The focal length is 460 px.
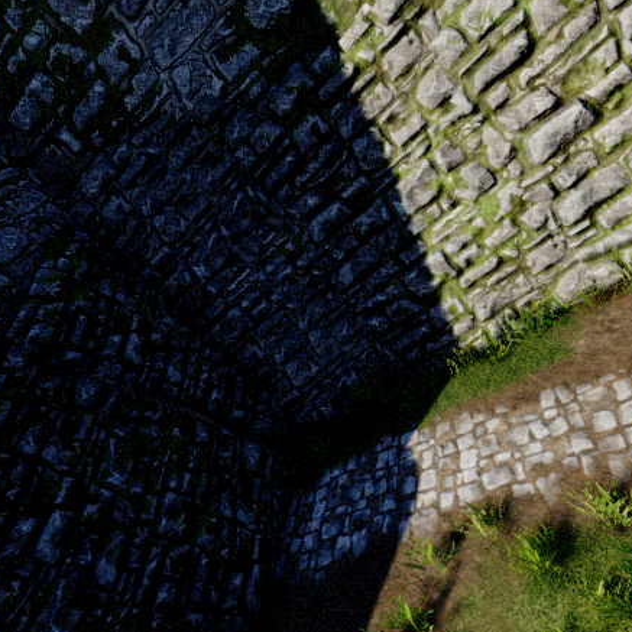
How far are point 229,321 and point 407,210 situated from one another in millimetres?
4013

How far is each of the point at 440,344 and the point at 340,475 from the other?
2982 millimetres

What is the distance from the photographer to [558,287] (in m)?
7.75

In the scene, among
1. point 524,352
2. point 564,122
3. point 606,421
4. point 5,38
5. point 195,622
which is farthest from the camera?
point 5,38

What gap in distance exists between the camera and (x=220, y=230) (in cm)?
895

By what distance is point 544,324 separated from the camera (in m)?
7.83

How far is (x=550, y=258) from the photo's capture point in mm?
7613

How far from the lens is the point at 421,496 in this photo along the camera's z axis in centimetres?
659

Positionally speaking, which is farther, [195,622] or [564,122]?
[564,122]

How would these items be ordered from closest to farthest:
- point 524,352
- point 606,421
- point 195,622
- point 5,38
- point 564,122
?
1. point 606,421
2. point 195,622
3. point 564,122
4. point 524,352
5. point 5,38

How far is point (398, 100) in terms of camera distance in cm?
744

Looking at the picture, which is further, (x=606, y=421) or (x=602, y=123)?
(x=602, y=123)

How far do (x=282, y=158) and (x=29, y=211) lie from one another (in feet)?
15.8

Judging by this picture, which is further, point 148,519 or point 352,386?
point 352,386

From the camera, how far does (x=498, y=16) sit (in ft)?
21.8

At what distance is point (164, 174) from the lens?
8.78m

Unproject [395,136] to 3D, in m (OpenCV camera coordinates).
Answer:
(1.26, -2.84, 7.61)

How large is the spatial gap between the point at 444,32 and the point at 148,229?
19.8 feet

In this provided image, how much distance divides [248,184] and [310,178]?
3.92ft

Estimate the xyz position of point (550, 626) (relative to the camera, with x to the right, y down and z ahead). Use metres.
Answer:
(2.32, 3.10, 4.48)

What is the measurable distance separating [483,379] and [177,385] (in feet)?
17.3

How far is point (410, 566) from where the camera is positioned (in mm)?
5642

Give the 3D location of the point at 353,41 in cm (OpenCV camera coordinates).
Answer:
(56, -414, 727)
